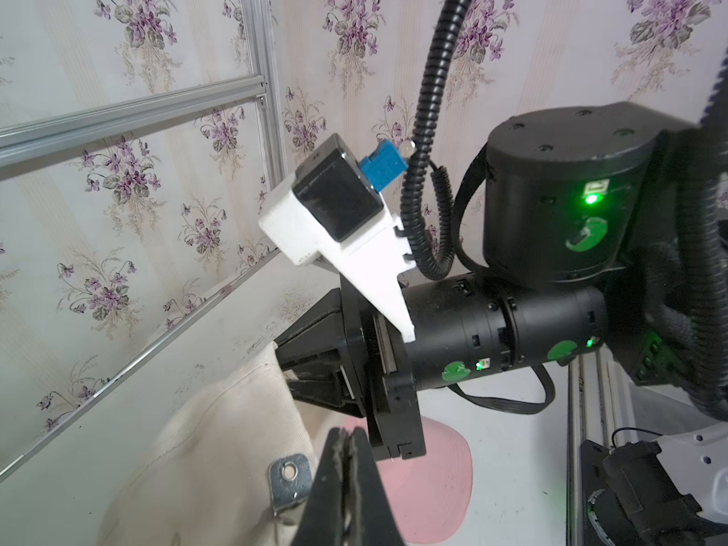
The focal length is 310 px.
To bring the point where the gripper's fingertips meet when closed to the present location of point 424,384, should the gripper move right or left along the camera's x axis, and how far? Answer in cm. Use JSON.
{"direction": "right", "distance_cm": 3.7}

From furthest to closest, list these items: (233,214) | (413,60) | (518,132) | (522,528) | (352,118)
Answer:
(233,214) → (352,118) → (413,60) → (522,528) → (518,132)

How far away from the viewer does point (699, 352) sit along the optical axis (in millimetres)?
129

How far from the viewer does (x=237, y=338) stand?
0.620m

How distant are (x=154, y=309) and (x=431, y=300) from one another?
0.649 meters

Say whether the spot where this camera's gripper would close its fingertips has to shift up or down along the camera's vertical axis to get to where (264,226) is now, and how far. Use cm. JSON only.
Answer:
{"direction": "up", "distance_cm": 6.7}

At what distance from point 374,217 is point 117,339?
25.73 inches

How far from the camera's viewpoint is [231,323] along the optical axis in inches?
25.58

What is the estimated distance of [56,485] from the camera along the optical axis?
1.360ft

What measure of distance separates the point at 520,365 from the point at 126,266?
0.644m

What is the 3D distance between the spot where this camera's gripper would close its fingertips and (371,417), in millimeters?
80

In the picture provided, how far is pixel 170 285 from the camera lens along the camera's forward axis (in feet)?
2.075

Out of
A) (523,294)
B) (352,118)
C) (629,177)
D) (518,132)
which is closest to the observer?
(629,177)

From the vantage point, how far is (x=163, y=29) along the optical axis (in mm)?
477

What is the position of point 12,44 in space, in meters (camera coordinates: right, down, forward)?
(-0.423, -0.258, 0.343)

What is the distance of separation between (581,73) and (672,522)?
51.6cm

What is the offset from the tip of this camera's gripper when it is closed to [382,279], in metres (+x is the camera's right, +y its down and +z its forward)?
(0.013, -0.047, 0.047)

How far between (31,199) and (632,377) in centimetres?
65.9

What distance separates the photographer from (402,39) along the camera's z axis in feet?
1.735

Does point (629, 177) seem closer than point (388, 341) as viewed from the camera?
Yes

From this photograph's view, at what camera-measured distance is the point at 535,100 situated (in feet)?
1.630

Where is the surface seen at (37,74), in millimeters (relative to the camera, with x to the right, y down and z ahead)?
(-420, -239, 368)

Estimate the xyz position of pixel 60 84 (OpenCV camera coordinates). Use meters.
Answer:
(-0.411, -0.239, 0.389)

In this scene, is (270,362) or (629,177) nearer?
(629,177)

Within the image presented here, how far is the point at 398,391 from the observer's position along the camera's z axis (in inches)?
5.26

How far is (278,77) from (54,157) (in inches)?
16.99

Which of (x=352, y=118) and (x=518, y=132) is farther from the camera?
(x=352, y=118)
